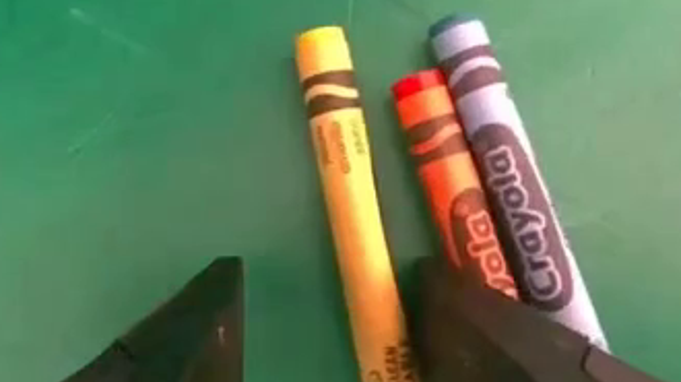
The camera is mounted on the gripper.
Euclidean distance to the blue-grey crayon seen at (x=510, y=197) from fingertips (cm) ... 3.2
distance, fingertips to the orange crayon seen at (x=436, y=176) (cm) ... 2.6
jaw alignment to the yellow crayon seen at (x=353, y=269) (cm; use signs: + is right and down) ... [+0.2, -0.7]
